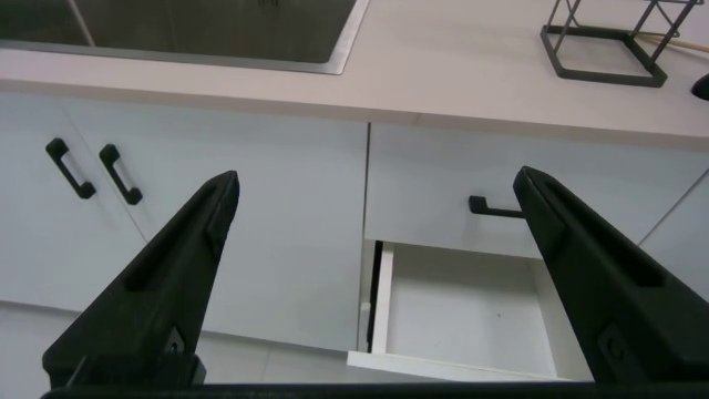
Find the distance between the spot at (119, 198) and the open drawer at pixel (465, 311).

59.3 centimeters

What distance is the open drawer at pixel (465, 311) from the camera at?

63.5 centimeters

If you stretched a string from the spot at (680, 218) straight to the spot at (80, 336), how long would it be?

57.7 centimeters

